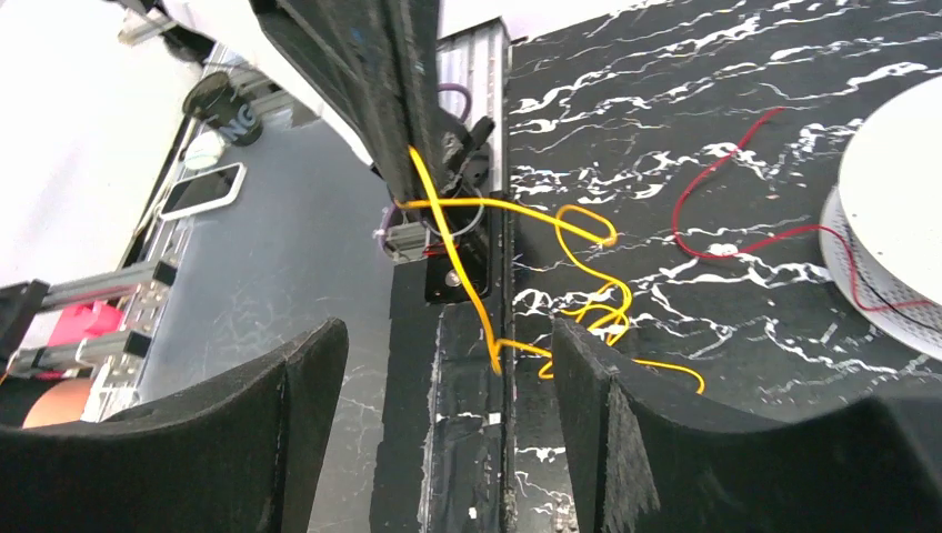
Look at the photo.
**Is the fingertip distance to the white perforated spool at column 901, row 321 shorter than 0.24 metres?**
No.

